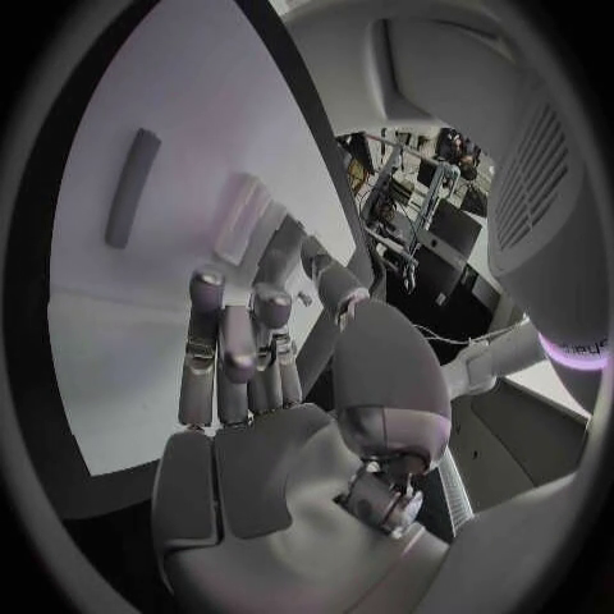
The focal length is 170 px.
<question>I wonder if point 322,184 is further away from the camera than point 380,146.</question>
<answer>No.</answer>
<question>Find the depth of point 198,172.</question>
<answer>Approx. 3.4 in.</answer>
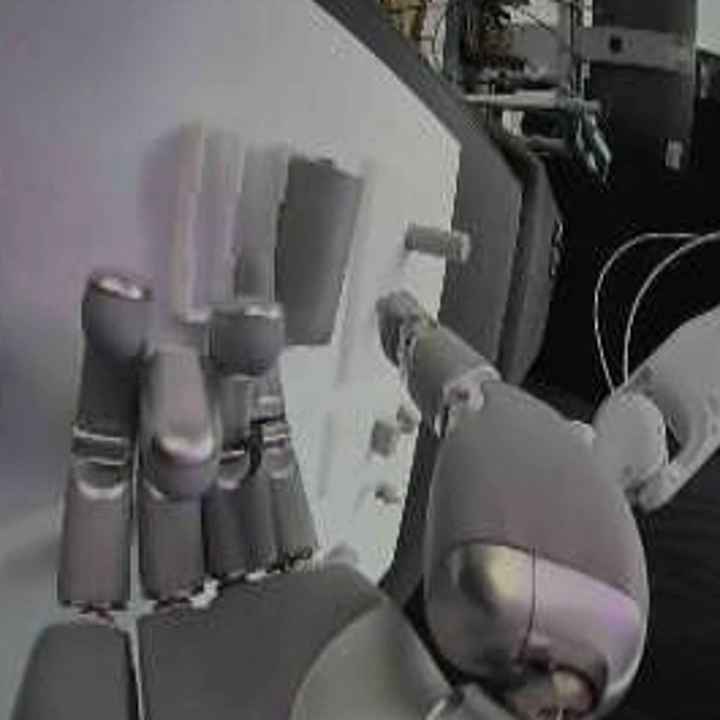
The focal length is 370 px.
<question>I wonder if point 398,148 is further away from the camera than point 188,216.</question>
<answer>Yes.</answer>
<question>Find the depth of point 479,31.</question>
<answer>Approx. 37.7 in.</answer>
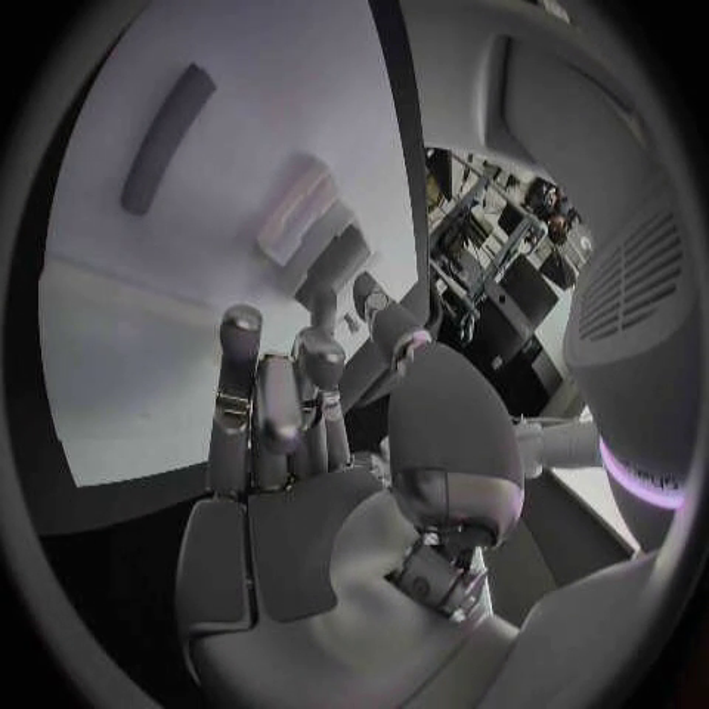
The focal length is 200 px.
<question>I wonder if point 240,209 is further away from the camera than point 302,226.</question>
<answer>No.</answer>
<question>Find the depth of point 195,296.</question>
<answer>Approx. 3.9 in.</answer>
